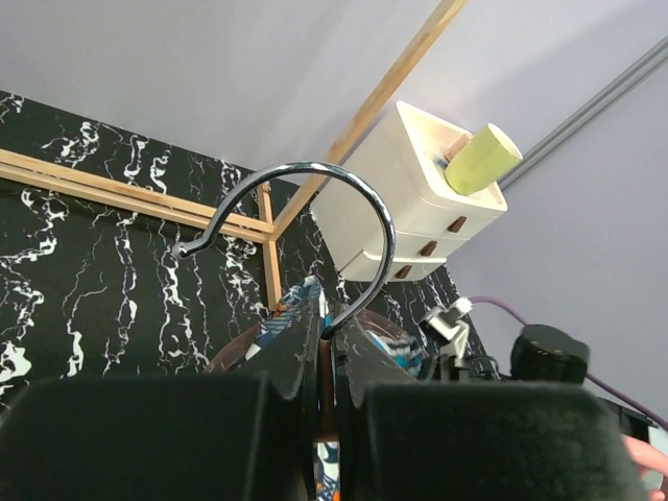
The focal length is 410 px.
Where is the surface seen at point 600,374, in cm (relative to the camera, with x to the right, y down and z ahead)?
(53.0, 24.0, 80.4)

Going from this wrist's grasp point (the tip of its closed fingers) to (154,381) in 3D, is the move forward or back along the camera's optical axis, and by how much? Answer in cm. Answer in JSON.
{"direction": "back", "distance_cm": 11.5}

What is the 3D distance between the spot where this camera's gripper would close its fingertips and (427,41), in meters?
0.428

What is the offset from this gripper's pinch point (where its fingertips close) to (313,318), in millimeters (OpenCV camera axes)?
(-4, -1, -35)

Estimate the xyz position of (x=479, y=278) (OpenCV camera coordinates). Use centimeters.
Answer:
(37.3, 6.2, 105.1)

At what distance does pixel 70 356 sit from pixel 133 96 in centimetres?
41.2

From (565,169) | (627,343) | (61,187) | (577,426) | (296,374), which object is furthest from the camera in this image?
(565,169)

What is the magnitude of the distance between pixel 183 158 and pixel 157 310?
31.5 cm

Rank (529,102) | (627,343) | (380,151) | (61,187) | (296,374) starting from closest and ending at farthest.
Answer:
(296,374) < (61,187) < (380,151) < (627,343) < (529,102)

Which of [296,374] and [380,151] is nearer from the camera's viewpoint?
[296,374]

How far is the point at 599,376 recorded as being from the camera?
805mm

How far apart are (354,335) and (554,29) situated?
0.841m

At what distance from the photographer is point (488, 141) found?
659mm

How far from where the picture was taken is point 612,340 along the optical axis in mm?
798

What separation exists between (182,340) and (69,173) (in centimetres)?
26.3

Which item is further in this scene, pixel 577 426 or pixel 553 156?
pixel 553 156

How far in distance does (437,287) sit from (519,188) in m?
0.323

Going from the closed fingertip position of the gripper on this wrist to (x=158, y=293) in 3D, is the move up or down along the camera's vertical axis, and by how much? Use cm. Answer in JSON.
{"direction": "down", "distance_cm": 3.4}

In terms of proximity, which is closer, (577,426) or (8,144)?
(577,426)

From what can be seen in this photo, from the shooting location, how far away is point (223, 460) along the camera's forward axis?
0.039 metres

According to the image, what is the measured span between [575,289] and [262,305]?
2.200 feet

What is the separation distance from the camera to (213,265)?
627 millimetres

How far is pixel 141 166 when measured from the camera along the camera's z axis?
0.657 metres

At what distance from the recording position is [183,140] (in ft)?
2.386

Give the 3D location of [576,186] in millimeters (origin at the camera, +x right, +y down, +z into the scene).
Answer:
(539, -152, 900)

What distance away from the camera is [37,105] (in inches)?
23.81

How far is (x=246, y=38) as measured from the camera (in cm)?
60.1
